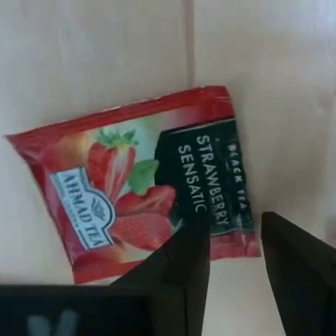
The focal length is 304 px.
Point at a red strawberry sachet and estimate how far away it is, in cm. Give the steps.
Position in the image: (145, 177)
Edges: (47, 206), (242, 169)
Apparent span = sqrt((242 - 47)^2 + (206 - 169)^2) = 198 px
True span ≈ 7.5 cm
Distance from the camera = focal length * true span / apparent span = 304 * 7.5 / 198 = 11.5 cm
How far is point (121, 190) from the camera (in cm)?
10.9
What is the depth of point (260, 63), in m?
0.093
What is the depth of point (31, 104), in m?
0.105
